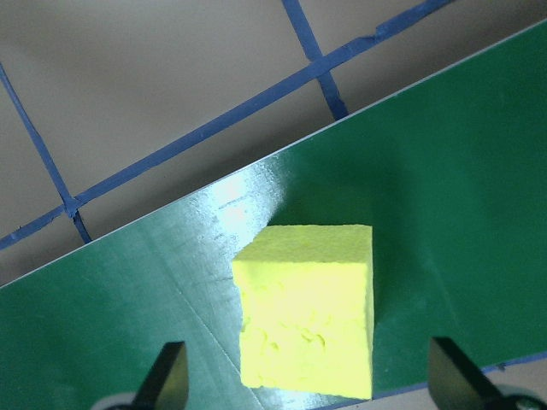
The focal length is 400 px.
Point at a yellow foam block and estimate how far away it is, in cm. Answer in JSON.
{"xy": [302, 277], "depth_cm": 16.3}
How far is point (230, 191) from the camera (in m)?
0.228
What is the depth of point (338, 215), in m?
0.215
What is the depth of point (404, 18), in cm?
24.3
